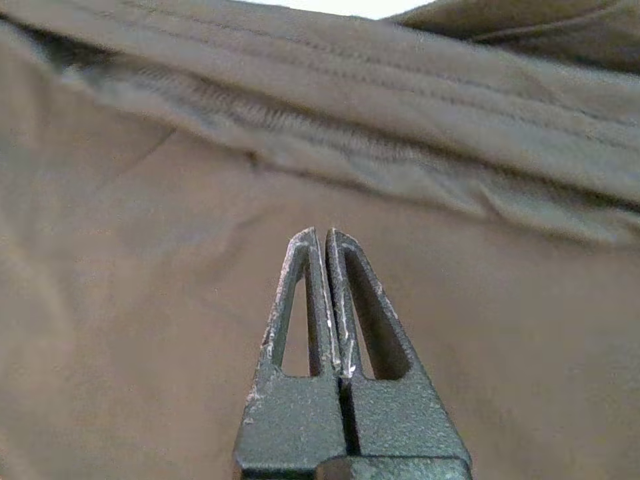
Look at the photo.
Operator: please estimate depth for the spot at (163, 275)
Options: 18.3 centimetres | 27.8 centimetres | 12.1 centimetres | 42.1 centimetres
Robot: 18.3 centimetres
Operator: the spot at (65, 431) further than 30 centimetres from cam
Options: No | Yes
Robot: No
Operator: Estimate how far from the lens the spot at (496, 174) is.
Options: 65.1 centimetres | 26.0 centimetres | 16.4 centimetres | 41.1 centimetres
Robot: 16.4 centimetres
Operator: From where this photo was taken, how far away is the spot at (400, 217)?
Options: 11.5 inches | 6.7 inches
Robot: 6.7 inches
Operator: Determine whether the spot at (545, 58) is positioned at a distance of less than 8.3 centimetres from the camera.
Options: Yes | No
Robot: No
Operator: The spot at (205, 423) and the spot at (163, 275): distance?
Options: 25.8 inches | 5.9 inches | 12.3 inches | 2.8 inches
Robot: 2.8 inches
